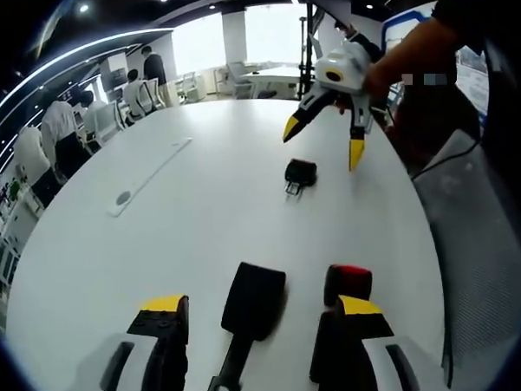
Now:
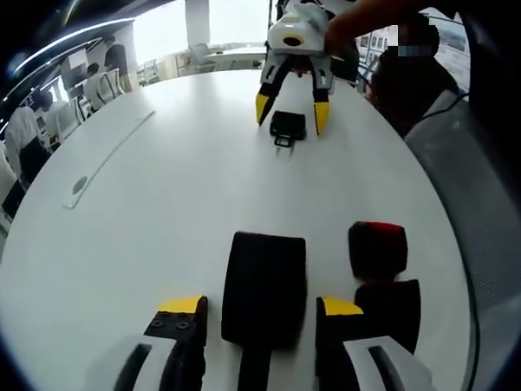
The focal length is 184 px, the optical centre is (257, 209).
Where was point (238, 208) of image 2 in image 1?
[250, 241]
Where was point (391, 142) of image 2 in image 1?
[398, 186]
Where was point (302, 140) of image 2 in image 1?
[312, 185]
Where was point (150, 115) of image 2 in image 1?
[188, 143]
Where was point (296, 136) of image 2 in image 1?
[306, 183]
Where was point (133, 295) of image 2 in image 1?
[164, 291]
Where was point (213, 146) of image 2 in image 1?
[238, 185]
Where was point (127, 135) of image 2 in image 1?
[167, 159]
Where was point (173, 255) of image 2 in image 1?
[198, 268]
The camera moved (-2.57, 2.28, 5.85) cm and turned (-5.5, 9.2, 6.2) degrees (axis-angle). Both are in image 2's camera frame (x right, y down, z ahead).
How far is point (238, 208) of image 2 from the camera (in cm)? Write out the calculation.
In image 1: (250, 241)
Lens distortion: small
Corrected for the turn = (250, 241) rotated by (5.5, -9.2, -6.2) degrees = (223, 226)
Disparity in y = 226 − 208 = 18 px
Pixels from centre = 226 − 209 = 17 px
Depth = (focal length × move down − pixels from centre × move ahead) / disparity = (184 × 2.28 − 17 × 5.85) / 18 = (419.52 − 99.45) / 18 = 320.07 / 18 = 17.8 cm
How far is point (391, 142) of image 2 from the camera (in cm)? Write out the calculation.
In image 1: (398, 186)
Lens distortion: too large to triangulate
Depth by eye ≈ 26.3 cm
